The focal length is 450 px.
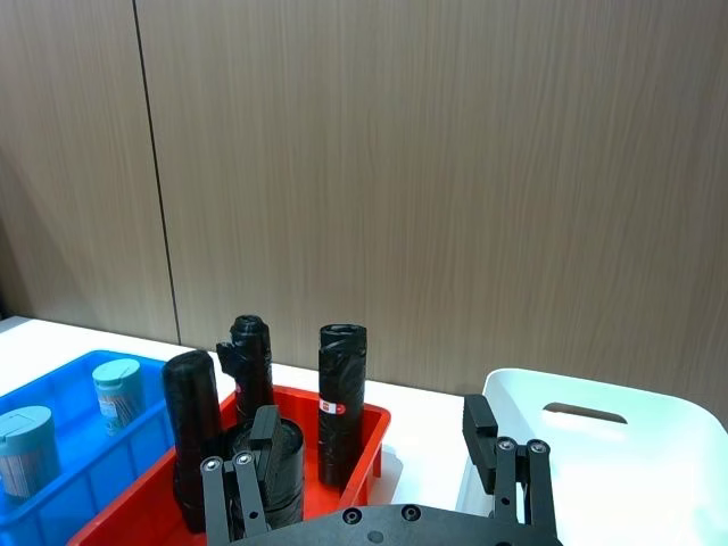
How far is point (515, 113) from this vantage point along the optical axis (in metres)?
0.492

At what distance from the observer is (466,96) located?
0.503 meters

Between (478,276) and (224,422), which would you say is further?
(478,276)

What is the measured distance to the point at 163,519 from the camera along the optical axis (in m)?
0.387

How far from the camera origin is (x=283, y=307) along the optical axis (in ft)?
2.180

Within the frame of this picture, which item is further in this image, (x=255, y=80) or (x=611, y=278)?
(x=255, y=80)

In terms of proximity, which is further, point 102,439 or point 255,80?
point 255,80

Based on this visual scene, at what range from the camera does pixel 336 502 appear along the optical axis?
0.433 m

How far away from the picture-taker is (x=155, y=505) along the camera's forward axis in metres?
0.375

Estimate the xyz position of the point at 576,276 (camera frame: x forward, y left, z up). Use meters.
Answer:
(0.523, -0.251, -0.004)

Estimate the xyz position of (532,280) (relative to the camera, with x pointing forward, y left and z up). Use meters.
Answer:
(0.541, -0.207, -0.008)

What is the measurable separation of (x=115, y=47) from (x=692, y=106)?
0.708 meters

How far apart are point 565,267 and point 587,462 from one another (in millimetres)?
212

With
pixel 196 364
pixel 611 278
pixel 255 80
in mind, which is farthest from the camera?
pixel 255 80

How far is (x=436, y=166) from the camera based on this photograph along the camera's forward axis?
0.537 metres

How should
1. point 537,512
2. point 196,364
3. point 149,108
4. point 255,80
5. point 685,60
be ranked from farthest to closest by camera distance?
point 149,108
point 255,80
point 685,60
point 196,364
point 537,512

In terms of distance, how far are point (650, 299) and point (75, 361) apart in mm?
685

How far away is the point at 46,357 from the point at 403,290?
1.890ft

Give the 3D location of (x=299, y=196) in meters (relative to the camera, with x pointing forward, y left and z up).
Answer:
(0.604, 0.084, 0.104)

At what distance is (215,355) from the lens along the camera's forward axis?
2.362 feet

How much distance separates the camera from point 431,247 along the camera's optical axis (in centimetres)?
56.9

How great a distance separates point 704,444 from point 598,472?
9.9cm

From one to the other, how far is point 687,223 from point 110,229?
2.592 ft
